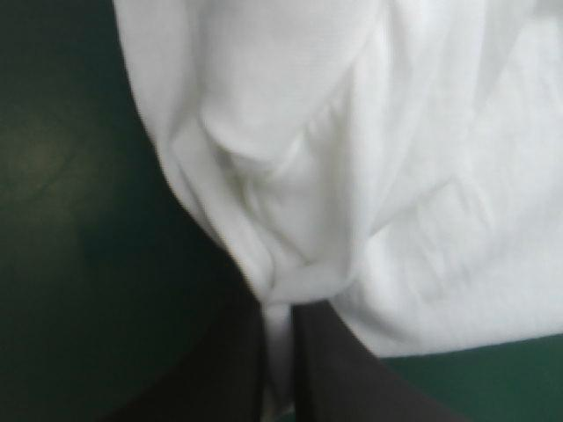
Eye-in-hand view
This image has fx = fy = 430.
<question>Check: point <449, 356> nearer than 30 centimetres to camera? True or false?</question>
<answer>true</answer>
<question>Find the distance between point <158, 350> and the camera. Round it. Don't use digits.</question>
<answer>twelve centimetres</answer>
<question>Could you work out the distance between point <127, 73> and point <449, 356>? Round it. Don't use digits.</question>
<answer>eleven centimetres</answer>
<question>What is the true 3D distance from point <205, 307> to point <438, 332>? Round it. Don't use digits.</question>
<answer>six centimetres</answer>
